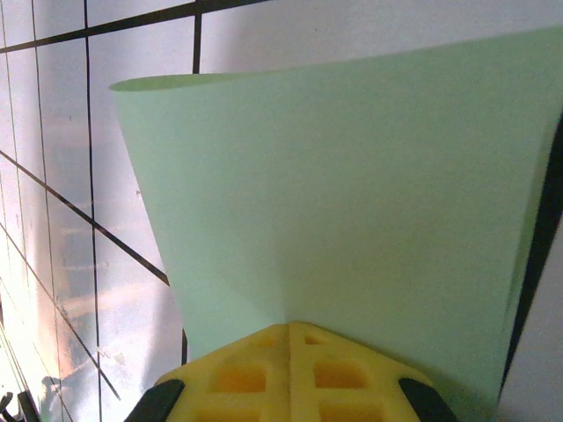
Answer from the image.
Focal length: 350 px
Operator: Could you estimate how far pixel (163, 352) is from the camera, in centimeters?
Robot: 15.5 cm
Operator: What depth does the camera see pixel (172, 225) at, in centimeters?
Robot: 12.7 cm
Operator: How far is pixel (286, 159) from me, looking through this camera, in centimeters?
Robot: 8.1 cm
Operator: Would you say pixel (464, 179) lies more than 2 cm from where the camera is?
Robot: Yes
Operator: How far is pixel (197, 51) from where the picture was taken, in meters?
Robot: 0.110 m
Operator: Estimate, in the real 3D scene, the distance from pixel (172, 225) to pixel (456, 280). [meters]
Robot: 0.096 m
